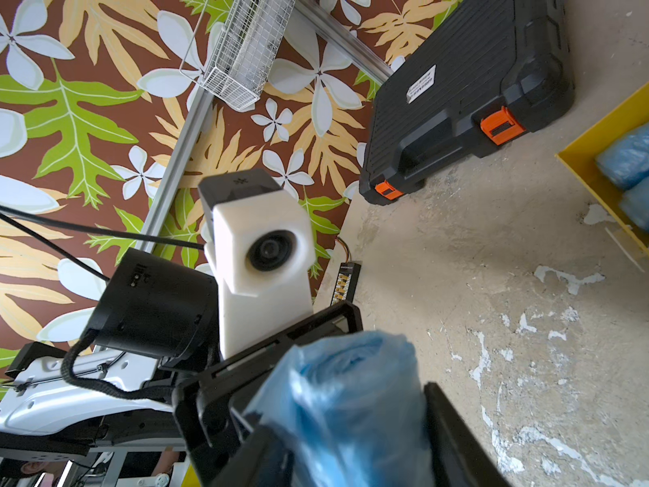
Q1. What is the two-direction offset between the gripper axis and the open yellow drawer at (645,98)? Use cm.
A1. 23.9 cm right and 8.7 cm up

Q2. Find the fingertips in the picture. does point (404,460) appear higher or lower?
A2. lower

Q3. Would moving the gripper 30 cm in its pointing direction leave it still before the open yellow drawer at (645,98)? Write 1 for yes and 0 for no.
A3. 0

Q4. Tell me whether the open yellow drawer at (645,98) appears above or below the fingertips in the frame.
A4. above

